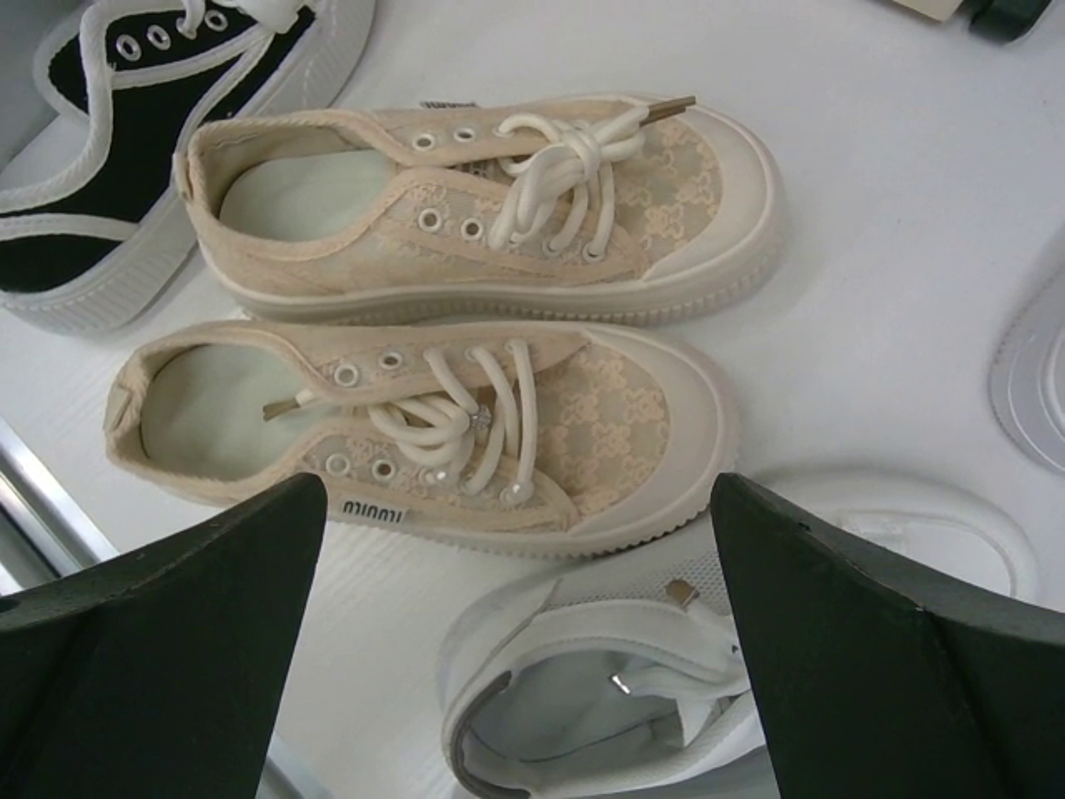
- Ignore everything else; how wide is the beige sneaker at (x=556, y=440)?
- That'd be about 7.9 cm.
